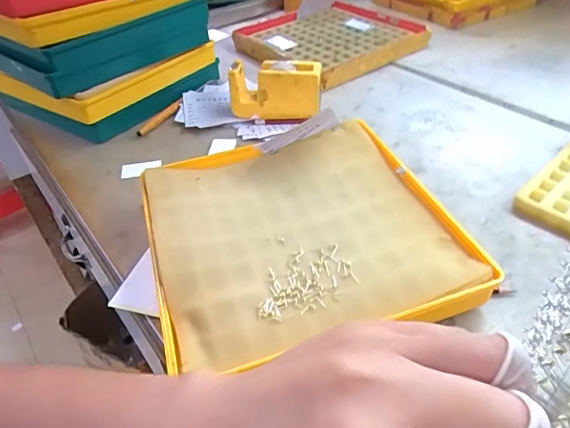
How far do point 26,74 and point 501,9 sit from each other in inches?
37.37

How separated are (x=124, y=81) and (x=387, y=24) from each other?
1.764 feet

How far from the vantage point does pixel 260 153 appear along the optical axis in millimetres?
522

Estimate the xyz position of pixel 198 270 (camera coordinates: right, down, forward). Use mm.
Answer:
(-74, 48, 377)

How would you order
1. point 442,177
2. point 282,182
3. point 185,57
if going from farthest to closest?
point 185,57 > point 442,177 > point 282,182

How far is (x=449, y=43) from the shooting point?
842mm

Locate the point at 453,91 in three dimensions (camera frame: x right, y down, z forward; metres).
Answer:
(0.269, -0.197, 0.701)

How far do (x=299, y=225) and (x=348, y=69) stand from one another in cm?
39.7

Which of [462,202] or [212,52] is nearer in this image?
[462,202]

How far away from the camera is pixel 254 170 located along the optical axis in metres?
0.512

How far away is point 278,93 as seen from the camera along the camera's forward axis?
2.079 ft

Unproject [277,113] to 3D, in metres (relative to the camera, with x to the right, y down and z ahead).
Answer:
(-0.012, -0.152, 0.662)

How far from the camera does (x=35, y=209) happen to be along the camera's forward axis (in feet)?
3.110

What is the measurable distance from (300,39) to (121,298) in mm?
650

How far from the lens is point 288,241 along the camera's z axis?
41.4cm

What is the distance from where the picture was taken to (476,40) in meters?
0.838

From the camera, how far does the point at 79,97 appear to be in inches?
22.58

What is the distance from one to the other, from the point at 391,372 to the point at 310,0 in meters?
0.966

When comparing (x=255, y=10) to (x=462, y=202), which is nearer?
(x=462, y=202)

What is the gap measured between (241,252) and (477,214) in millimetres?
268

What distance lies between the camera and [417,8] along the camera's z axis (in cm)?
101.0

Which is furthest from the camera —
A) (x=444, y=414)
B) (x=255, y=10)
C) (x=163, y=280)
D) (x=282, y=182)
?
(x=255, y=10)

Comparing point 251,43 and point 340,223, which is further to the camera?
point 251,43
